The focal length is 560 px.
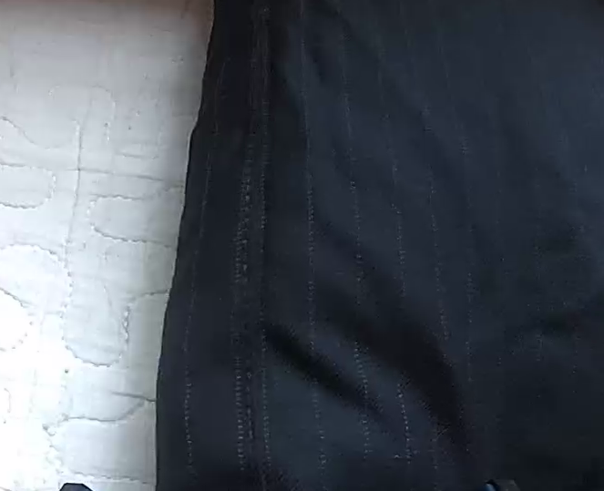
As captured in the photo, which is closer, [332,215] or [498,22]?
[332,215]

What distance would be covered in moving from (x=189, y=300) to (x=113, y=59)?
0.117 metres

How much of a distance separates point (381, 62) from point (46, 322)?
0.362 ft

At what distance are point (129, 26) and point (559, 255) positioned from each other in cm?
17.3

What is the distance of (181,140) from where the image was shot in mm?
181

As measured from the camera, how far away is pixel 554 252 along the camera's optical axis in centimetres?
13.1

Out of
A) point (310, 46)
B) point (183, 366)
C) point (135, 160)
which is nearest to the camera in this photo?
point (183, 366)

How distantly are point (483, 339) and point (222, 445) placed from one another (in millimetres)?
62

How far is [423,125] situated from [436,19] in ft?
0.137

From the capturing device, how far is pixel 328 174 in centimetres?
12.1

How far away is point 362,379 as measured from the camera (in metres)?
0.105

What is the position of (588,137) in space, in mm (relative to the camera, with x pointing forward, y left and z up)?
(147, -82, 34)

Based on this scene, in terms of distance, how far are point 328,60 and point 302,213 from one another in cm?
4.5

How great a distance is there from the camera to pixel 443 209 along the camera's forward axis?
12.7 centimetres

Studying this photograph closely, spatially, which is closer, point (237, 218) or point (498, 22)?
point (237, 218)

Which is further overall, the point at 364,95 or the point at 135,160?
the point at 135,160

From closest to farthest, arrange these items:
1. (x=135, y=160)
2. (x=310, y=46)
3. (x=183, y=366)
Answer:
(x=183, y=366)
(x=310, y=46)
(x=135, y=160)

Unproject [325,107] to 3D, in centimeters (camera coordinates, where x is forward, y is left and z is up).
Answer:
(12.9, -0.6, 3.3)

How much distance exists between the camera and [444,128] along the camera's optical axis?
0.446 ft

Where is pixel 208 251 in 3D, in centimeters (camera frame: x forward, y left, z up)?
(12.1, 2.0, -0.1)

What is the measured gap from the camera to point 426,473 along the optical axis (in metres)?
0.105

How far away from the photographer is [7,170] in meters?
0.156

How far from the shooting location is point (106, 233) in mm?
156
